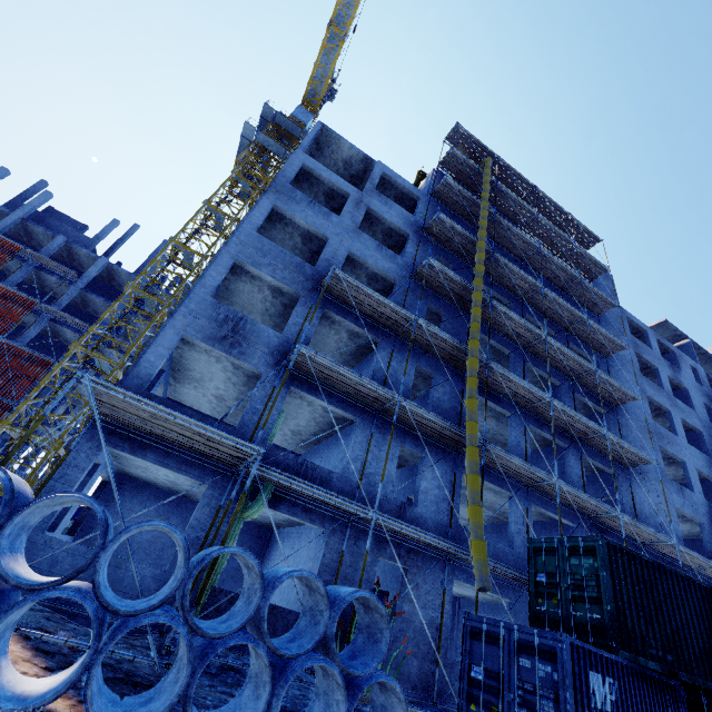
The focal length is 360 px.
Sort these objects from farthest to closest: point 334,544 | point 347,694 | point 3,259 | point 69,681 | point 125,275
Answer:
1. point 125,275
2. point 3,259
3. point 334,544
4. point 347,694
5. point 69,681

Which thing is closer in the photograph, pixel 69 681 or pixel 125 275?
pixel 69 681

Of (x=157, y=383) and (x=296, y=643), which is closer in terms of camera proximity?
(x=296, y=643)

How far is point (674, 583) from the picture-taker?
33.1ft

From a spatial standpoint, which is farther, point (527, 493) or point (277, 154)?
point (277, 154)

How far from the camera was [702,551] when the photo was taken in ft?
81.4

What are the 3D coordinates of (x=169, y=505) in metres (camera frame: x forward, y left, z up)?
(16.30, 8.53, -6.85)

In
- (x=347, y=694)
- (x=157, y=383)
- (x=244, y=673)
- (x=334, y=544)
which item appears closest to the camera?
(x=347, y=694)

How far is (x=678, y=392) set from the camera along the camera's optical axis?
30.9m

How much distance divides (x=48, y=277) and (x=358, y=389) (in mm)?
36452

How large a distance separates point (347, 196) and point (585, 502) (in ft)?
62.3

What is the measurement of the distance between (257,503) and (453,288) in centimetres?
1373

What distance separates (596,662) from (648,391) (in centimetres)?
2514

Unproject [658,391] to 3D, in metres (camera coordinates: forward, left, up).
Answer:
(27.03, -22.93, -2.66)

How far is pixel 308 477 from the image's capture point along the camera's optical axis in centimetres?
1172

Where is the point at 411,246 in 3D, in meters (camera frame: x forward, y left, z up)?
(19.95, -3.09, 6.14)

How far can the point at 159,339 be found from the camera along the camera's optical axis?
37.3ft

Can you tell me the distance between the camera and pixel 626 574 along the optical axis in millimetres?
9438

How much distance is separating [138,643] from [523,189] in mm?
34308

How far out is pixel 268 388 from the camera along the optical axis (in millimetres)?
12383

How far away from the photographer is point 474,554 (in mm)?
9734

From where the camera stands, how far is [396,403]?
515 inches

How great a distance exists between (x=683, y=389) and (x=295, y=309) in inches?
1356
